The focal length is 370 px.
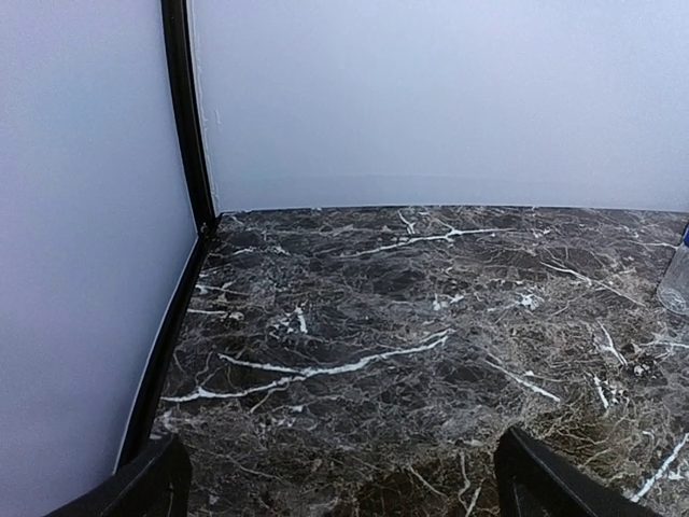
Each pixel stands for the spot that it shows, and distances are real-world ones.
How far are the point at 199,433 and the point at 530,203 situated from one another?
2.164ft

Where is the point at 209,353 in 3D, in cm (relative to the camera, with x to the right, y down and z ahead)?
(-12.5, 9.3, 34.2)

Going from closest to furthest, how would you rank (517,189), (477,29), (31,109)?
1. (31,109)
2. (477,29)
3. (517,189)

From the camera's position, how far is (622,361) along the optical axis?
1.015ft

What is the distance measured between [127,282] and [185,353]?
0.324 feet

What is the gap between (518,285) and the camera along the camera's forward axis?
420 mm

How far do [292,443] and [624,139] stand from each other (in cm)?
78.7

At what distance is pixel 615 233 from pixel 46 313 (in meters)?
0.783

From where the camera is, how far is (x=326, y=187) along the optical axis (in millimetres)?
603

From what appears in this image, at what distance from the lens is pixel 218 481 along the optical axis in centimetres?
23.5

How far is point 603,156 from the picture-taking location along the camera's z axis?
58.2 centimetres

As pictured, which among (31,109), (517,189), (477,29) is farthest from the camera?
(517,189)

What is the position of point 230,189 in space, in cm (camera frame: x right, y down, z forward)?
(-17.5, -11.7, 59.3)

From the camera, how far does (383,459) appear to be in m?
0.255

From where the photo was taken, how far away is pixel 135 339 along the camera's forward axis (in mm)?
347

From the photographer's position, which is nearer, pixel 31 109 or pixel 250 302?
pixel 31 109

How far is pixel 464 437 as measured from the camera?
0.265 metres

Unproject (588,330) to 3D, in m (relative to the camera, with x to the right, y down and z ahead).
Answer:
(0.290, 0.081, 0.351)

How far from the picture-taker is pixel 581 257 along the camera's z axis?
469 mm

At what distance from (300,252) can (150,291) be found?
0.199 m

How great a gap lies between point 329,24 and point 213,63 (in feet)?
0.588

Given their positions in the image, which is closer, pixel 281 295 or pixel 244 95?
pixel 281 295

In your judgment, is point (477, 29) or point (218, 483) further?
point (477, 29)
